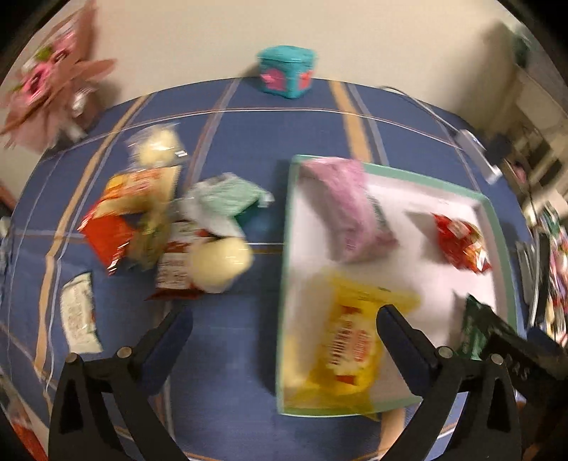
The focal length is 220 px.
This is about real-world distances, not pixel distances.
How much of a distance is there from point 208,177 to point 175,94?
0.29 m

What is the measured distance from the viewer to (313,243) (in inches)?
7.90

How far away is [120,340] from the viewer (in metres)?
0.15

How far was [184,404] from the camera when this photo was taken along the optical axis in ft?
0.45

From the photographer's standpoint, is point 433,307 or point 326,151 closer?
point 433,307

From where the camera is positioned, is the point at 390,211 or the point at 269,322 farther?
the point at 390,211

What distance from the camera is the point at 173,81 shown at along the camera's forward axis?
0.34 m

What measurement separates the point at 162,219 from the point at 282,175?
13.5cm

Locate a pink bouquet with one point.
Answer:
(45, 92)

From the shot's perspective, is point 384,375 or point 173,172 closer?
point 384,375

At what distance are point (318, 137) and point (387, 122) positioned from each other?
143 millimetres

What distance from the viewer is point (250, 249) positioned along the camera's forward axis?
198 mm

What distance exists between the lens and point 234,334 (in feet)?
0.55

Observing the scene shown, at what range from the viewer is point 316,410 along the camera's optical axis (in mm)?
124

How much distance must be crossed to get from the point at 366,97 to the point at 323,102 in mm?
104

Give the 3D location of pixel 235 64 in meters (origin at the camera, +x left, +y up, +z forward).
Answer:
(0.097, 0.369, 0.329)

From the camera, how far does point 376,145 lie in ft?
0.87

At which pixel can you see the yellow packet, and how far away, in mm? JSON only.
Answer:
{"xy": [351, 344], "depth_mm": 123}

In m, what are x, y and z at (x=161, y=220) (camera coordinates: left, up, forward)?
(0.108, 0.021, 0.172)
